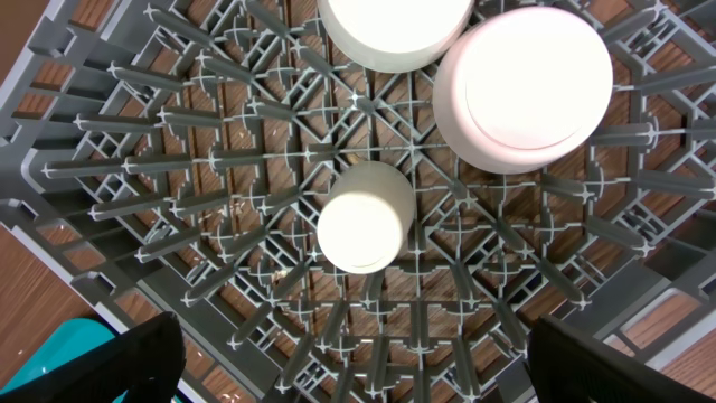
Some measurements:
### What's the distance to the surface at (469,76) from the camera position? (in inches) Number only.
9.0

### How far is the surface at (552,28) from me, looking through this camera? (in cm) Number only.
22.0

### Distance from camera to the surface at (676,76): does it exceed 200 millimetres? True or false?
true

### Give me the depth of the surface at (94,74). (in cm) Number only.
33.3

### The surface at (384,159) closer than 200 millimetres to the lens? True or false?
false

